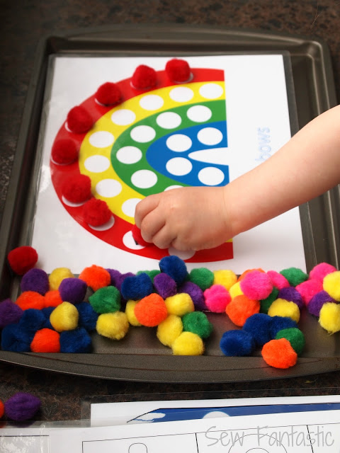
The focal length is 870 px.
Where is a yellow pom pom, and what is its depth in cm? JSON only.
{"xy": [112, 325], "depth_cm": 64.1}
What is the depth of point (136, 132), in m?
0.81
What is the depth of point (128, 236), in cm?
72.9
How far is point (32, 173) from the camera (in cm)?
76.9
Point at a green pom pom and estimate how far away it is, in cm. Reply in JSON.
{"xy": [105, 300], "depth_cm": 65.1}
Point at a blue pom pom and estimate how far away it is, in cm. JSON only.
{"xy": [236, 343], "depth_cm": 63.1}
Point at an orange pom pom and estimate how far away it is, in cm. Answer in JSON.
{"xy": [241, 309], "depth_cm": 65.3}
